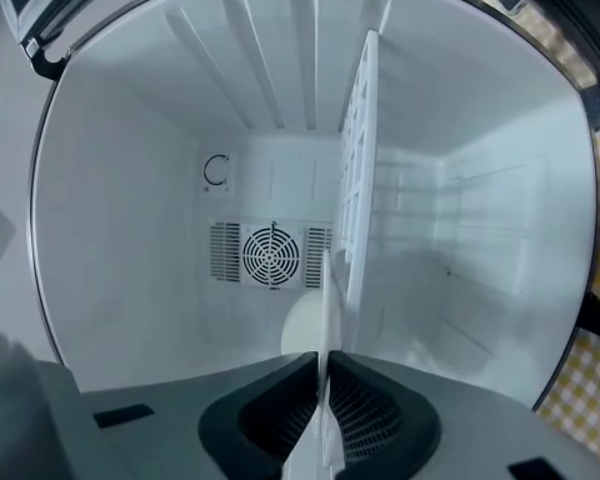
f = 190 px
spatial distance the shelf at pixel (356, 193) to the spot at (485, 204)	17.6cm.
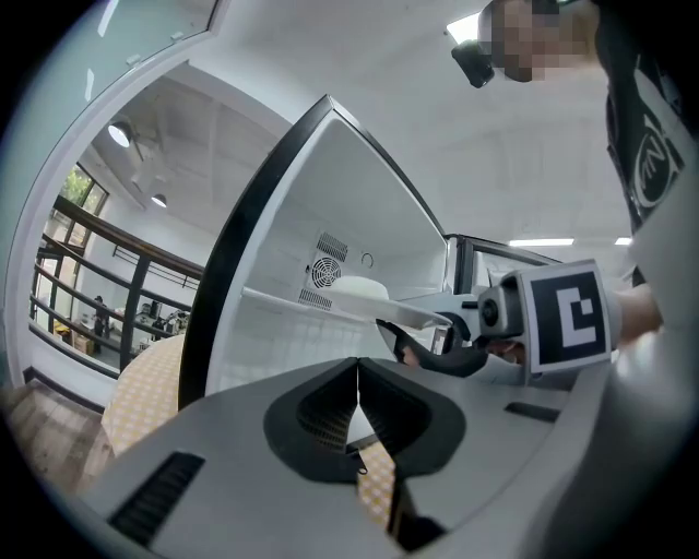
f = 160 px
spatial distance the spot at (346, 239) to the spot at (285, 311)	23.6cm.
